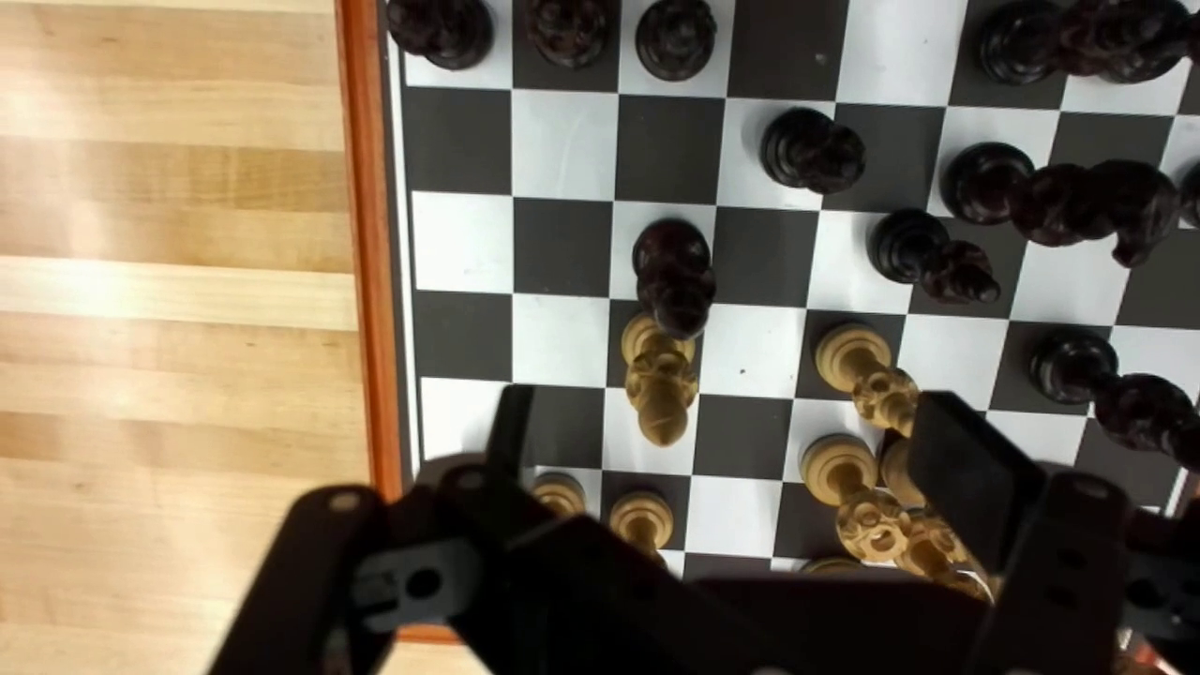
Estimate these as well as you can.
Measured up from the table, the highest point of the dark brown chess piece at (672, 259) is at ten centimetres.
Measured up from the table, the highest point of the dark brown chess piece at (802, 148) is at seven centimetres.
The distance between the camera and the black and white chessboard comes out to twenty-seven centimetres.
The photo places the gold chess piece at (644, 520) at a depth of thirty centimetres.
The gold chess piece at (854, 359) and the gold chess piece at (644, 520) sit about eleven centimetres from each other.
